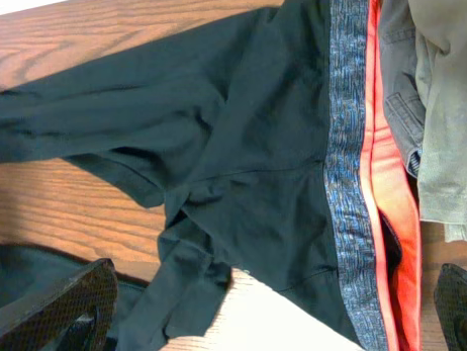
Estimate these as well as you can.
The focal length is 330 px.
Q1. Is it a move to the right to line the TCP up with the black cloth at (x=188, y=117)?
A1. no

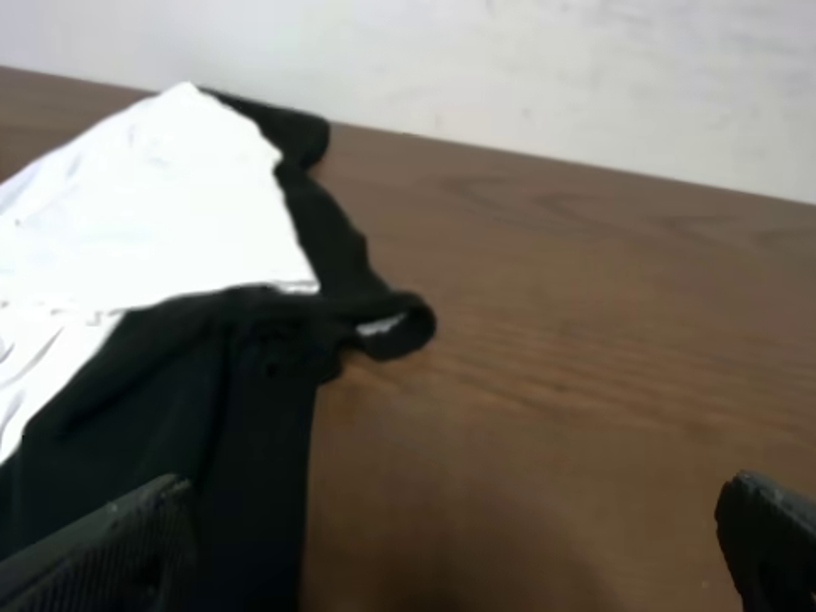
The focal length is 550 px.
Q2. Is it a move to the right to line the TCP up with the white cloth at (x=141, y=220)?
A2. no

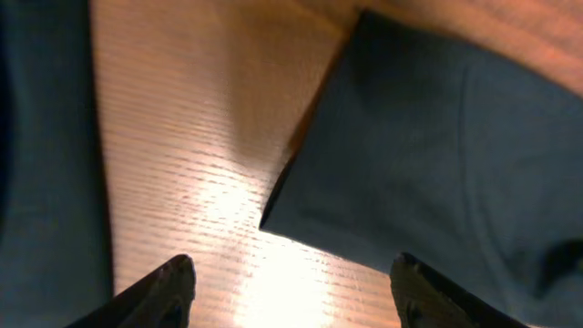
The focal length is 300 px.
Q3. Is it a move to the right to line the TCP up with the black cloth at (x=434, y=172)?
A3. yes

